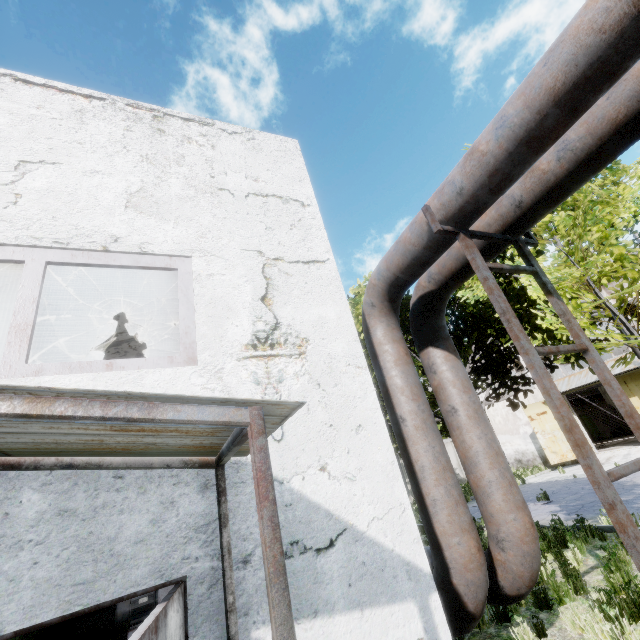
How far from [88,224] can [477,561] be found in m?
5.52

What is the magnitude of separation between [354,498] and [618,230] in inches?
205

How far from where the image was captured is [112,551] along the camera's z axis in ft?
7.14

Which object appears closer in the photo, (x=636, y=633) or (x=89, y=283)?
(x=636, y=633)

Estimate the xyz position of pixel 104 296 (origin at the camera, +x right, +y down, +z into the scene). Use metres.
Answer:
(-4.45, -0.49, 6.61)

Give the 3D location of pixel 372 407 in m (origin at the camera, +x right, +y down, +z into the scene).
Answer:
(0.57, 0.95, 3.48)

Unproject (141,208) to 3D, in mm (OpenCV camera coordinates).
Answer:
(-2056, -1284, 3686)

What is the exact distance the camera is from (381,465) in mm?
3189

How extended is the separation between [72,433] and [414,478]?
3.65 m

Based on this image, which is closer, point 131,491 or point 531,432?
point 131,491

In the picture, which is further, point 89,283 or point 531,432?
point 531,432

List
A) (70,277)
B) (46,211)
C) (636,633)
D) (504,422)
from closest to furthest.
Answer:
(46,211) < (636,633) < (70,277) < (504,422)

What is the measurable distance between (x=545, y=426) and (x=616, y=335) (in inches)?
804

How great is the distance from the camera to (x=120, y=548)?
2197mm

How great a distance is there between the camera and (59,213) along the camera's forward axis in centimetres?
328

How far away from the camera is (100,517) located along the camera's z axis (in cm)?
224

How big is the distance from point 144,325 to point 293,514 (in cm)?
679

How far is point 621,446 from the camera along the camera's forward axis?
834 inches

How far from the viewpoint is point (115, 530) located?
2.23 metres

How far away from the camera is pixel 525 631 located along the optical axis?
4676 mm

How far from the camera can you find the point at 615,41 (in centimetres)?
224

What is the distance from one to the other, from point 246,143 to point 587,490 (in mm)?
17571

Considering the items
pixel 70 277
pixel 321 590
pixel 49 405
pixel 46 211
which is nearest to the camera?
pixel 49 405
